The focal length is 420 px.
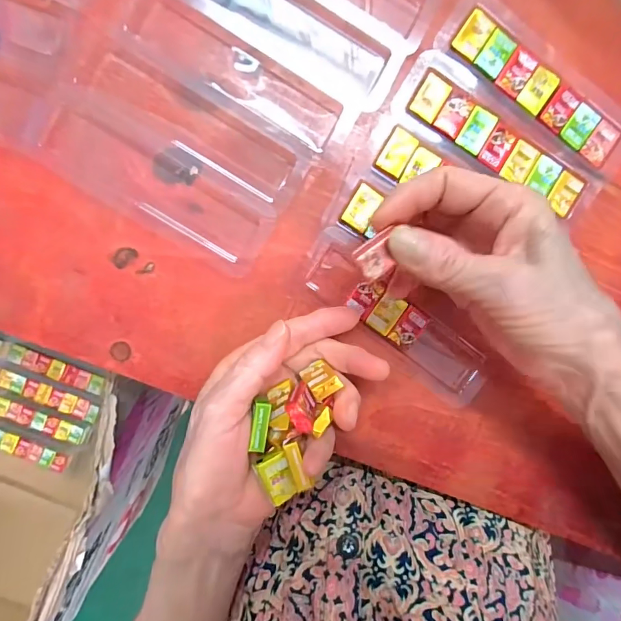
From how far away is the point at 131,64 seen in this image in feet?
0.818

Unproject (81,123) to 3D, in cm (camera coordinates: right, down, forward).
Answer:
(-12.8, -10.5, 25.1)

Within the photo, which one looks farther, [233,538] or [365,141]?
[365,141]

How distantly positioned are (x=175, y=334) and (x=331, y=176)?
136 millimetres

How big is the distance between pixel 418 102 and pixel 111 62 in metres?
0.175

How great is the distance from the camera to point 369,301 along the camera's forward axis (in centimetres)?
25.3

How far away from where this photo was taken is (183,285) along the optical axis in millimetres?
259

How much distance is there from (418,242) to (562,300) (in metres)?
0.062

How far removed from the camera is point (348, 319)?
24.3 cm

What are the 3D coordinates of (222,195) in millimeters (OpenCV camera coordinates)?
(-51, -68, 255)

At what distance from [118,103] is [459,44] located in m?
0.200

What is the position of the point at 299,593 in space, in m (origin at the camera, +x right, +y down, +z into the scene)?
(-0.006, 0.180, 0.257)

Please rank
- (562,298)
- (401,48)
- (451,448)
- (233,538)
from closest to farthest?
(562,298), (233,538), (401,48), (451,448)

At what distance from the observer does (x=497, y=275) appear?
0.163m

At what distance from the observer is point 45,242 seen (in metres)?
0.253

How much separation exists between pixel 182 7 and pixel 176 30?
12mm

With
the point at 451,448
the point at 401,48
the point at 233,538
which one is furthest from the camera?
the point at 451,448

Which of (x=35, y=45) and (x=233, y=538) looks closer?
(x=233, y=538)

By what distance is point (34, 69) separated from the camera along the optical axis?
0.249 meters

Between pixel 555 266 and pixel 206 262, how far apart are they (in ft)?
0.611

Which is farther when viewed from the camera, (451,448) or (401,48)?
(451,448)

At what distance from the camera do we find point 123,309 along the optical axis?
0.847 ft

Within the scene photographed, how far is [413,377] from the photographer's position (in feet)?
0.867
